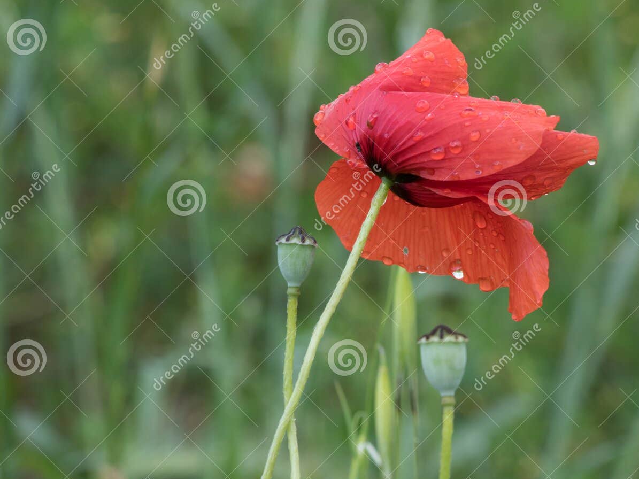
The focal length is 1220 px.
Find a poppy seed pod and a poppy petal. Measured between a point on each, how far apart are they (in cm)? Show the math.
Poppy seed pod: at (443, 358), depth ≈ 25.0 cm
Poppy petal: at (440, 239), depth ≈ 28.1 cm
Offset across the image ≈ 2.6 cm
Depth offset = 28.1 - 25.0 = 3.1 cm
Total distance = sqrt(offset across the image^2 + depth offset^2) = sqrt(2.6^2 + 3.1^2) = 4.0 cm
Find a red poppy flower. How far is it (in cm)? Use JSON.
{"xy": [445, 173], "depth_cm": 25.4}
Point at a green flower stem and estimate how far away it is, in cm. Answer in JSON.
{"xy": [312, 357], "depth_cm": 21.6}
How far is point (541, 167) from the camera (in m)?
0.26
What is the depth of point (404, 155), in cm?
26.0
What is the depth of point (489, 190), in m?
0.26
